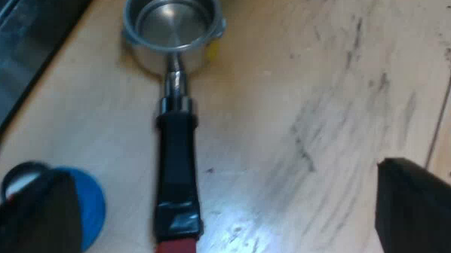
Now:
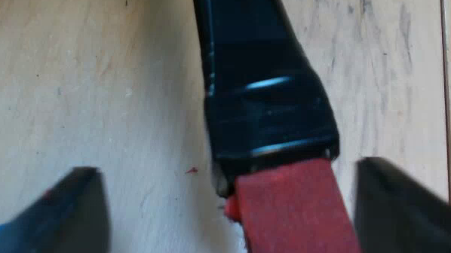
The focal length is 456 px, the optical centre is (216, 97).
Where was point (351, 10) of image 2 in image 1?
[371, 84]
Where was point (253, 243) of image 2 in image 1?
moved
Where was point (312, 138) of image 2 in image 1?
moved
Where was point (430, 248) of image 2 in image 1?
on the gripper
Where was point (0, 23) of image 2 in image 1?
[99, 13]
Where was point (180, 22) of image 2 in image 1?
[235, 53]
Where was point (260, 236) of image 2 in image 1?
moved
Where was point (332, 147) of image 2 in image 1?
moved
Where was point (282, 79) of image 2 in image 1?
moved
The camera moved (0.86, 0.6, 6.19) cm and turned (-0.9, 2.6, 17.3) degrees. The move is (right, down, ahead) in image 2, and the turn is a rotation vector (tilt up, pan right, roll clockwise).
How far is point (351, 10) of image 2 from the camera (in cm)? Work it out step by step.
In image 1: (371, 84)
Lens distortion: small
Without the rotation = (371, 84) rotated by (0.9, -2.6, -17.3) degrees = (337, 35)
Disparity in y = 35 - 10 = 25 px
Pixels from centre = 35 - 97 = -62 px
Depth = (focal length * move down - pixels from centre * move ahead) / disparity = (456 * 0.6 - (-62) * 6.19) / 25 = (273.6 - (-383.78)) / 25 = 657.38 / 25 = 26.3 cm
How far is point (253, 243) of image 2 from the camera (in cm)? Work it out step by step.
In image 1: it moved, so can't triangulate
Estimated depth ≈ 8.4 cm
